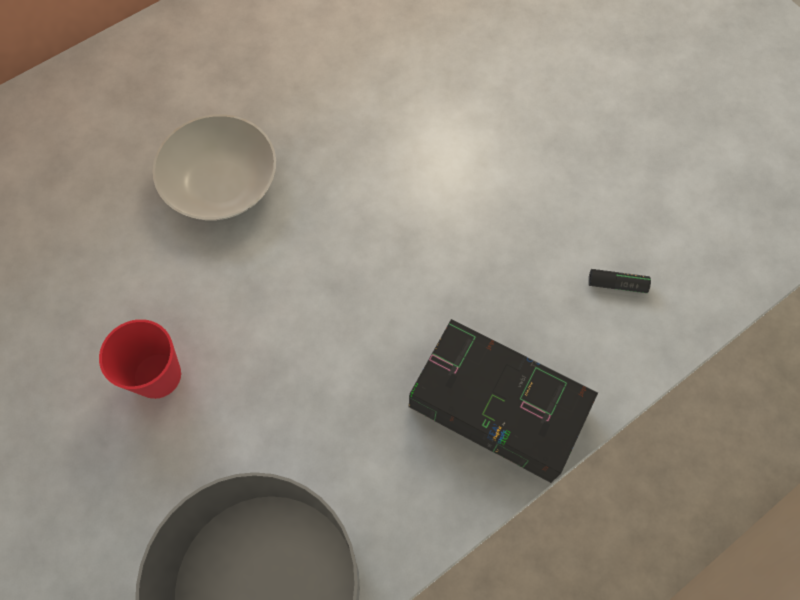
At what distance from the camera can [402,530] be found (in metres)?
0.827

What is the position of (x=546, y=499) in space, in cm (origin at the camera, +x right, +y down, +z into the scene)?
(33.1, 45.1, 174.4)

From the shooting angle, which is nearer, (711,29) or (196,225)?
(196,225)

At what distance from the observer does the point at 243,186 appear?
3.232 ft

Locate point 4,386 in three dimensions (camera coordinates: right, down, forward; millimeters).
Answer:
(-454, 99, 886)

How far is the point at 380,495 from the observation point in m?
0.841

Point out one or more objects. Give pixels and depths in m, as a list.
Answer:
- battery (619,281): 0.919 m
- box (502,400): 0.823 m

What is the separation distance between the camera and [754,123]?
3.384 feet

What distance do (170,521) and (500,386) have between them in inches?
14.13

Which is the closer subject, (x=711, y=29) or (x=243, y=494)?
(x=243, y=494)

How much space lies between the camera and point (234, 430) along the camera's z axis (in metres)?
0.868

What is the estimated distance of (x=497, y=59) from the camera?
107.0cm

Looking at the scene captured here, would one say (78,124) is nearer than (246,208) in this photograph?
No

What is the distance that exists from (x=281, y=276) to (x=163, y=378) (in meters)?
0.197

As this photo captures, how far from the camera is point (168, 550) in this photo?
0.760 m

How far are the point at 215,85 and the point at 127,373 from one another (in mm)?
420

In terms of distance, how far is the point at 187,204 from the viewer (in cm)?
96.4

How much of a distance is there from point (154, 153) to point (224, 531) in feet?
1.621
